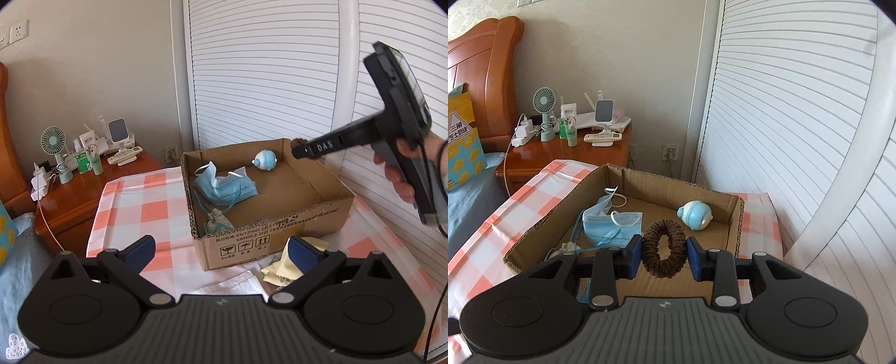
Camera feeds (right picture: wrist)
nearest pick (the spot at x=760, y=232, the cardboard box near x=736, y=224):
cardboard box near x=736, y=224
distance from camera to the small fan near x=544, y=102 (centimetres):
64.7
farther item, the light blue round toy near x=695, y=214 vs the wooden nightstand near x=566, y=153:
wooden nightstand
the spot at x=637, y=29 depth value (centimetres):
67.6
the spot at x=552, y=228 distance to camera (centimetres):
27.0
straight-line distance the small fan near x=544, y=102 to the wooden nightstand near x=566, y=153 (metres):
0.238
